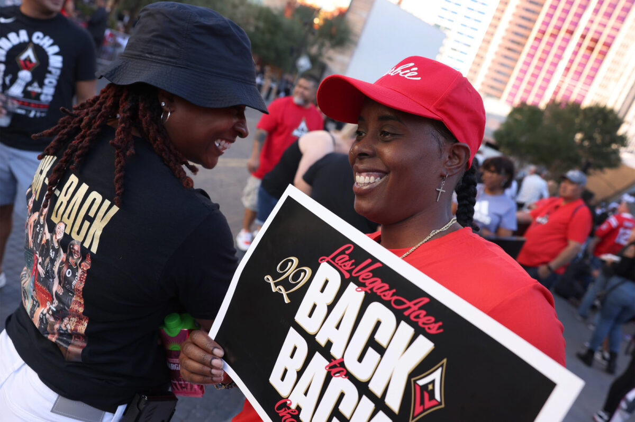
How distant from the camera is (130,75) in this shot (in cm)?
128

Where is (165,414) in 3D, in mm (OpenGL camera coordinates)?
(-523, -700, -1448)

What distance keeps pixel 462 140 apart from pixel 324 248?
0.53 m

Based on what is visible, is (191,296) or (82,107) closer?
(191,296)

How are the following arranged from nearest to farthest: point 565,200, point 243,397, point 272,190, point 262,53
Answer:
point 243,397 → point 272,190 → point 565,200 → point 262,53

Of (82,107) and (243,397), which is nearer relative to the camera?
(82,107)

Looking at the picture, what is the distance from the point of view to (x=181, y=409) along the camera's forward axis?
285cm

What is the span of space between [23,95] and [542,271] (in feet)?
17.9

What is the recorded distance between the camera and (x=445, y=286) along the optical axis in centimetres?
105

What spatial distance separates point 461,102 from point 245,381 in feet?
3.22

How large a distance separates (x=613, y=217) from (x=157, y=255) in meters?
7.83

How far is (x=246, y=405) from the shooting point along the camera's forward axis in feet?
4.41

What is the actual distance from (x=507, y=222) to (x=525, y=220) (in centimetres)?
142

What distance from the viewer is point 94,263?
1220mm

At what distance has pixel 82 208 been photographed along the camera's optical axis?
1258mm

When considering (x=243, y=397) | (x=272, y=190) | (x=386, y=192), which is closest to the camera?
(x=386, y=192)

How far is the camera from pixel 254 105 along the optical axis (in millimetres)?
1354

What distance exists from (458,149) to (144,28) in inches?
40.9

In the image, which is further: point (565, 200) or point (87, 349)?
point (565, 200)

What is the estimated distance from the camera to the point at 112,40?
14109mm

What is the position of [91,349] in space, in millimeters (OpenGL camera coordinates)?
(-685, -419, -1271)

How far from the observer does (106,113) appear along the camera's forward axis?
1351 mm

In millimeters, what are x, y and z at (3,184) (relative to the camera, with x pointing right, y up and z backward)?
(-2181, 186, -2914)
